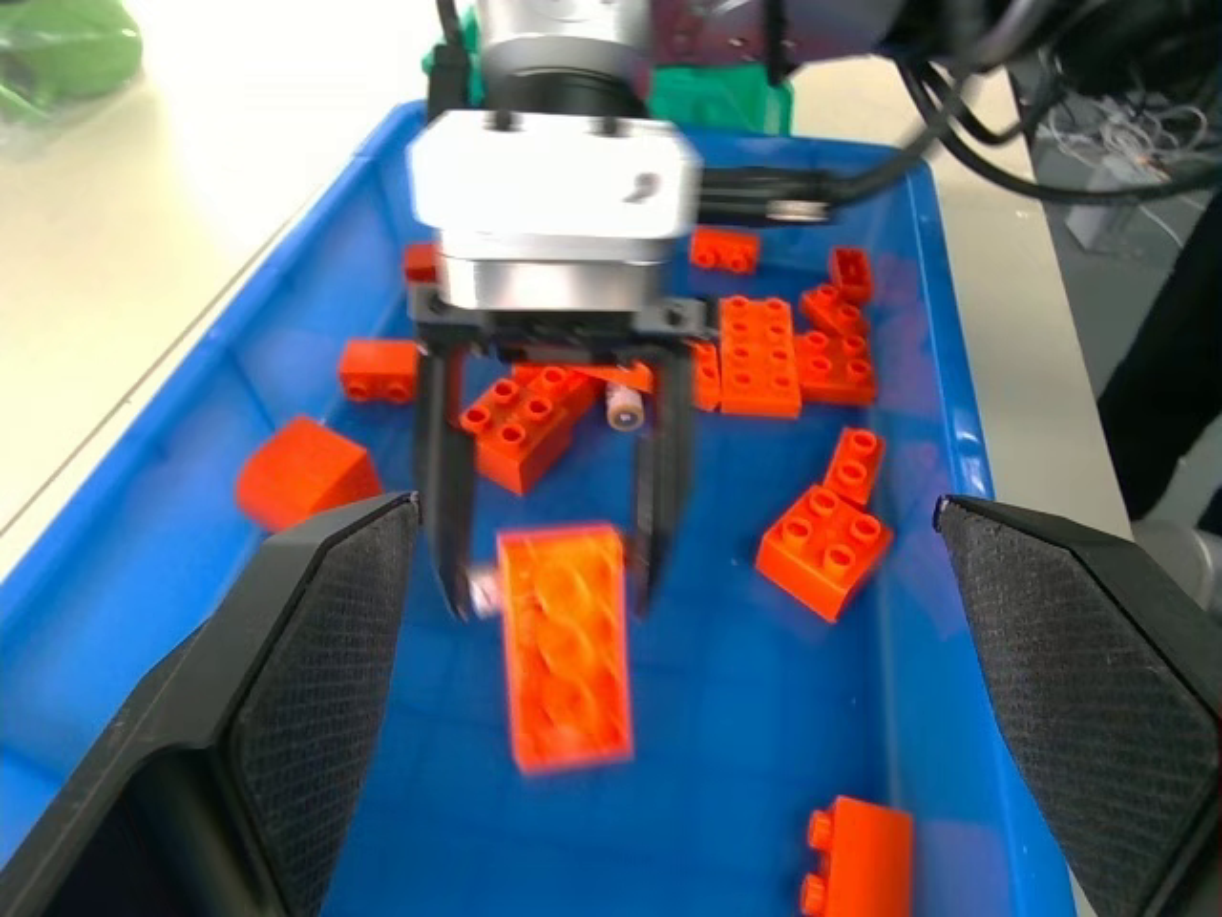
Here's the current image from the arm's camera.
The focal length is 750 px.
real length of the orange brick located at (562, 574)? About 6.0 centimetres, I think.
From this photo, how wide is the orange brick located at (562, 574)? 3.0 centimetres, roughly.
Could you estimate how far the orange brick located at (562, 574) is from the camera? The orange brick located at (562, 574) sits about 19.3 centimetres away.
